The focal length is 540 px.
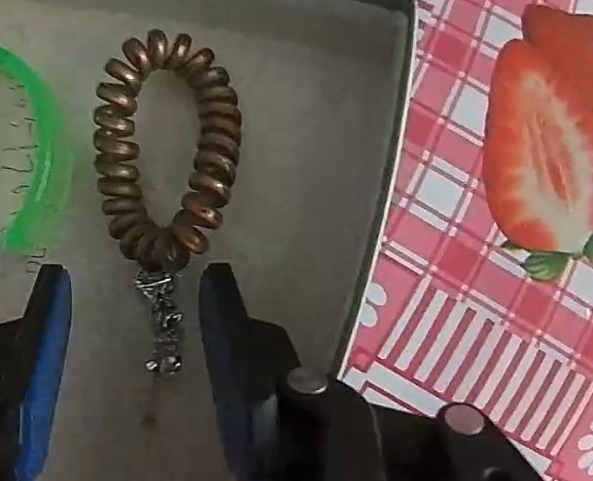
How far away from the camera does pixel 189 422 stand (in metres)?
0.135

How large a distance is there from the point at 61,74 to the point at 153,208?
0.165ft

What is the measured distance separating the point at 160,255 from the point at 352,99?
0.064 metres

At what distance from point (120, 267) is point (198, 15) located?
72 mm

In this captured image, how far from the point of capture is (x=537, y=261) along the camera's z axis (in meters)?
0.142

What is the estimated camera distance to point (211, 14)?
0.132 metres

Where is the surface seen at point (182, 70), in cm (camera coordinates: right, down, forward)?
(-2.9, -4.4, 13.3)

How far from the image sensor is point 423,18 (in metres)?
0.146

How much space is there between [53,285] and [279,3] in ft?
0.279

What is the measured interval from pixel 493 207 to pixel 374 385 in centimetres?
5.7

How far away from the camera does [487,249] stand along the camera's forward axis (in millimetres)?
143

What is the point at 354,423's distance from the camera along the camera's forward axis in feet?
0.259

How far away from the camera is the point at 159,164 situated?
13.7 cm

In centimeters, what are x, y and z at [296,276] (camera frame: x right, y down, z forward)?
(0.0, 0.9, 13.7)

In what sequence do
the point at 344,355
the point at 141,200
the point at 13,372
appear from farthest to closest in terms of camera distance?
the point at 141,200 > the point at 344,355 > the point at 13,372

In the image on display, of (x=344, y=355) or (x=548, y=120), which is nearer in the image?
(x=344, y=355)

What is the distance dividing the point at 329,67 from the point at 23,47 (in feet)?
0.305

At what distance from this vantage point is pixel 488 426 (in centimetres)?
8.2

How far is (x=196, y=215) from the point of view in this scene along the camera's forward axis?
0.121 metres

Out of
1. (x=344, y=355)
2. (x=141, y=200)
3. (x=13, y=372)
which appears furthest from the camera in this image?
(x=141, y=200)

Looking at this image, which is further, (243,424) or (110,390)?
(110,390)

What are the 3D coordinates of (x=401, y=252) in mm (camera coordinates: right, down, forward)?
(29, 4, 143)

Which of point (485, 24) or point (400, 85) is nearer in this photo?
point (400, 85)
